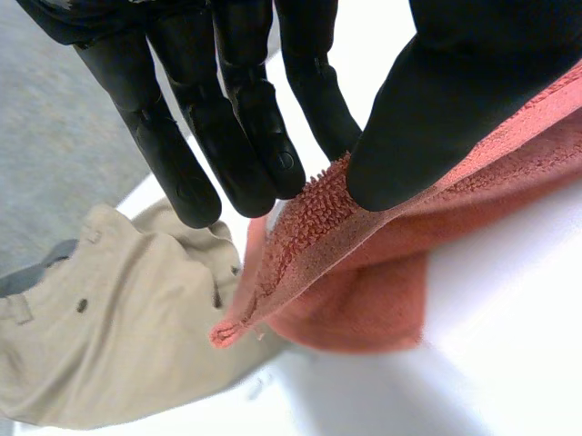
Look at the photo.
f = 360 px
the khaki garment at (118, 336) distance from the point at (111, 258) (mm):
96
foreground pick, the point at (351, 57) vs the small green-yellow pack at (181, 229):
Not in view
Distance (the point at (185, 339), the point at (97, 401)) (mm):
108
